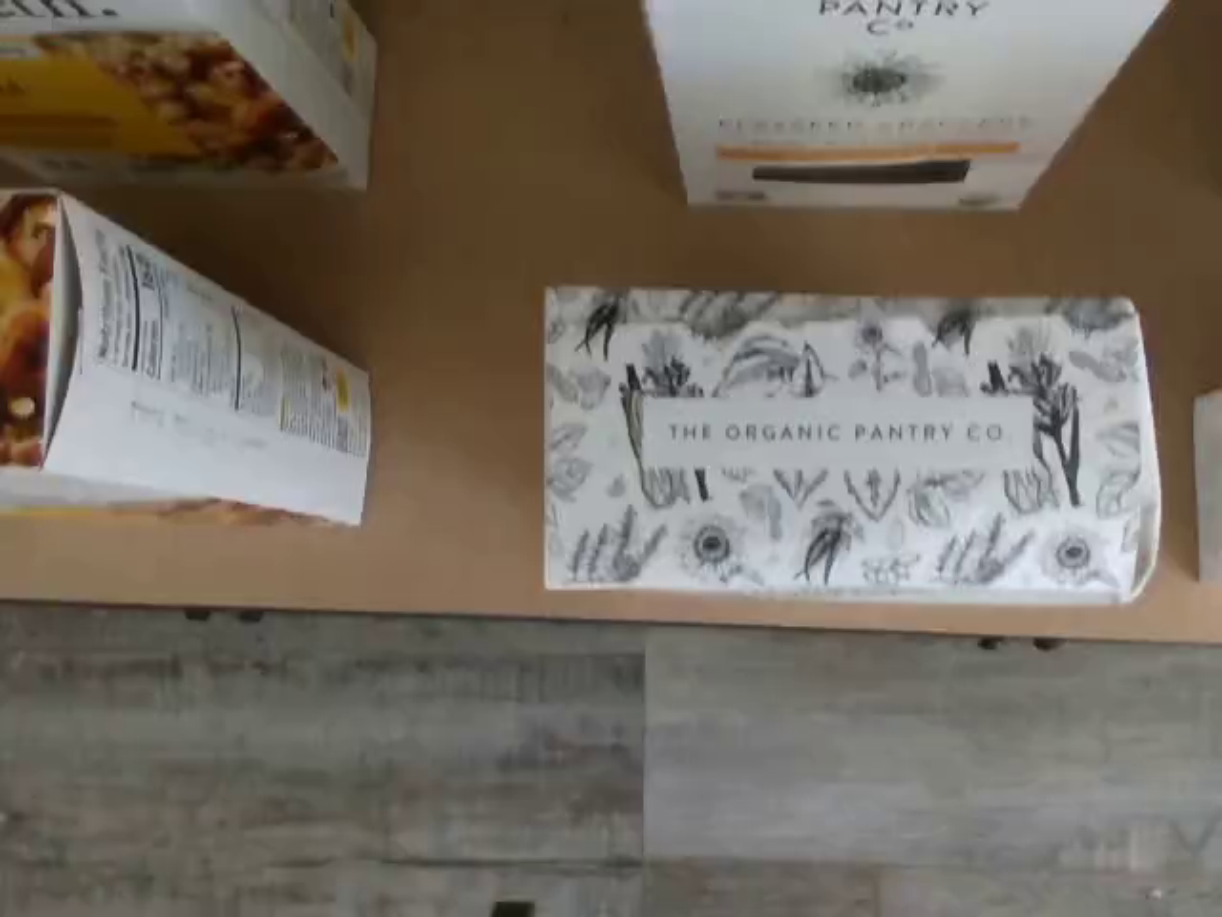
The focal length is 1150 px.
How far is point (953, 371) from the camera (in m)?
0.226
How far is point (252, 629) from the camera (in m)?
0.505
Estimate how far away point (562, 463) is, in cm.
23.9
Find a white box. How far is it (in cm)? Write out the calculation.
Pixel: (808, 104)
Edge pixels: (669, 104), (1091, 104)
Apparent size = 1091 - 669 = 422 px
True size ≈ 11.8 cm
Distance from the camera = focal length × true size / apparent size = 1150 × 11.8 / 422 = 32.2 cm
